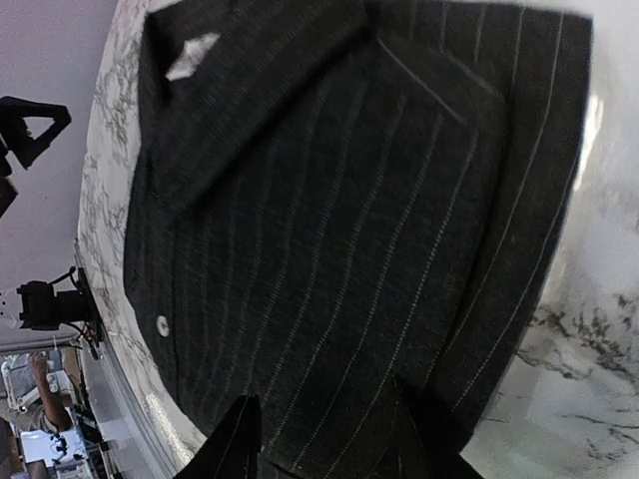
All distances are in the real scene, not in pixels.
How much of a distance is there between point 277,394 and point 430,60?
0.463 feet

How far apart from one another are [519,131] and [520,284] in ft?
0.142

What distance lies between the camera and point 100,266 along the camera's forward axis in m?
0.465

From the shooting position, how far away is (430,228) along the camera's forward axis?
0.097 meters

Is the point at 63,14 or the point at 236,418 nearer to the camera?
the point at 236,418

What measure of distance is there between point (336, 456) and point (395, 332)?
6.0 cm

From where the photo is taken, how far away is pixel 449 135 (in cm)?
9.2

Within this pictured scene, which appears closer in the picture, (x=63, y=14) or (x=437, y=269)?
(x=437, y=269)

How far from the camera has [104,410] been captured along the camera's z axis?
618 millimetres

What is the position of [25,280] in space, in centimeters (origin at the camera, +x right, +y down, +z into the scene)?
(-70.1, 10.8, 63.8)

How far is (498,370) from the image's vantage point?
0.289 feet

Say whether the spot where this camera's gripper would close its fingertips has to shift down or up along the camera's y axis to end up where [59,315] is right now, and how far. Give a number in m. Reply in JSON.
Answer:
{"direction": "down", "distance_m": 0.095}

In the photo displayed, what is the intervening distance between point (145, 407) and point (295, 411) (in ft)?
1.037

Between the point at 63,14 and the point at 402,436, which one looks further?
the point at 63,14

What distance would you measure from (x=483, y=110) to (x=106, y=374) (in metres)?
0.664

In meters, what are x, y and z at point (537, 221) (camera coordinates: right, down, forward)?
(0.062, -0.004, 0.081)

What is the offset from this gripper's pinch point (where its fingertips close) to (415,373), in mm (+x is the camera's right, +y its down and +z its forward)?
(33, -7, 9)

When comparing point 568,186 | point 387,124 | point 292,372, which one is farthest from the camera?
point 292,372

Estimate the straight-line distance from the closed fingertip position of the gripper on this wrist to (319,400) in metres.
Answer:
0.035

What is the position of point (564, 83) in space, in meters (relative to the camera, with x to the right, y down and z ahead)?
(0.072, -0.043, 0.072)

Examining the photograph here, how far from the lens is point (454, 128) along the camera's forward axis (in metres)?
0.091

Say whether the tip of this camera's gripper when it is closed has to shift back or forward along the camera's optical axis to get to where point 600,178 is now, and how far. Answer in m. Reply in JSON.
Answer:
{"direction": "back", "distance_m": 0.024}

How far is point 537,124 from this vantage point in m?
0.078

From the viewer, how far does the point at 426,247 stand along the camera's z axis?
0.324 ft

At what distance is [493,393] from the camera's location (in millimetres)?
92

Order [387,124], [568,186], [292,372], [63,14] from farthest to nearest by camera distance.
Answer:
[63,14]
[292,372]
[387,124]
[568,186]

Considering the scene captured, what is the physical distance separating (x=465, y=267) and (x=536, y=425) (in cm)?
5.7
